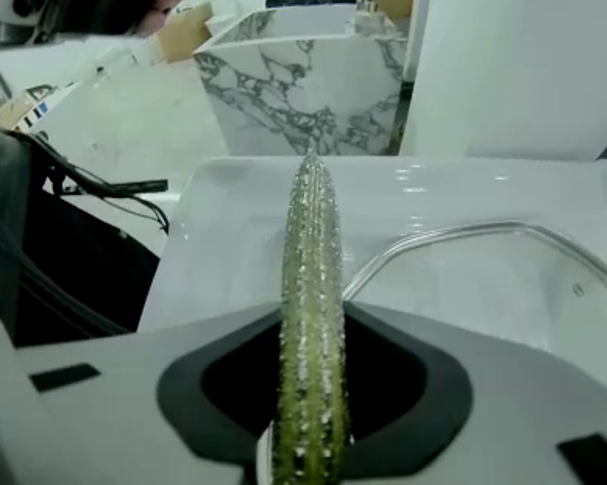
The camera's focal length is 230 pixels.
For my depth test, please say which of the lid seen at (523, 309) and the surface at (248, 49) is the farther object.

the surface at (248, 49)

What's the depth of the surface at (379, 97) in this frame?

44.3 cm

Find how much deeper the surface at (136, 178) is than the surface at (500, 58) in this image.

148.4 cm

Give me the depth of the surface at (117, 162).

174.1 cm

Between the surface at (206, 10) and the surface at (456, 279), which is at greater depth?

the surface at (206, 10)

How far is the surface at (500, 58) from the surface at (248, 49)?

45.5 cm

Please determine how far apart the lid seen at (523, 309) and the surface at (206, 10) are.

429.7 cm

